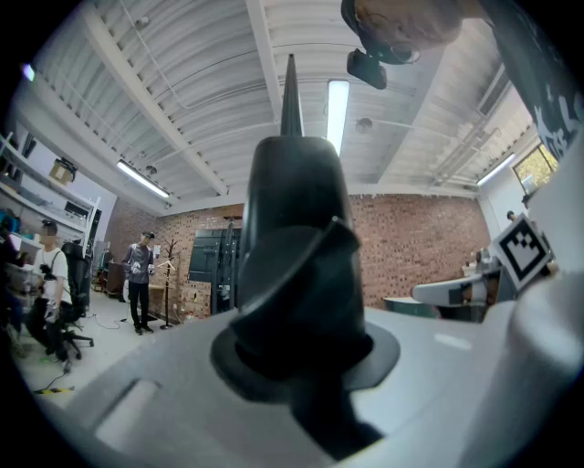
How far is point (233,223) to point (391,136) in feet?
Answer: 7.2 feet.
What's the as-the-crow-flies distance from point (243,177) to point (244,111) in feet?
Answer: 3.7 feet.
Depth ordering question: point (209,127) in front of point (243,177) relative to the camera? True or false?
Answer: True.
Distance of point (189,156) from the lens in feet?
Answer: 4.5 feet.
